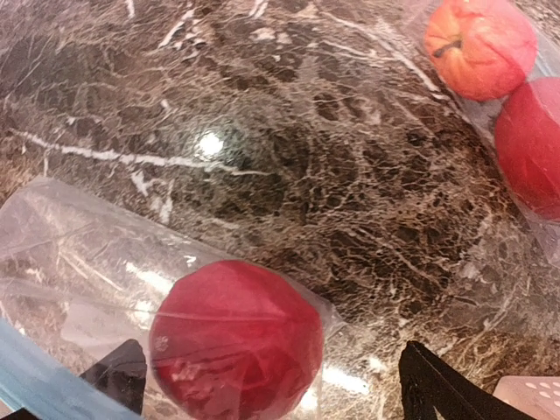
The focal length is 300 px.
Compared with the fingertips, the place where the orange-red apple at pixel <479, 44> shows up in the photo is higher.
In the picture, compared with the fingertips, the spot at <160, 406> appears lower.
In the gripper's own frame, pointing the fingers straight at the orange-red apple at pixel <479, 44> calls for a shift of 10 cm right and 11 cm up.
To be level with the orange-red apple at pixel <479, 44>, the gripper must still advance 7 cm.
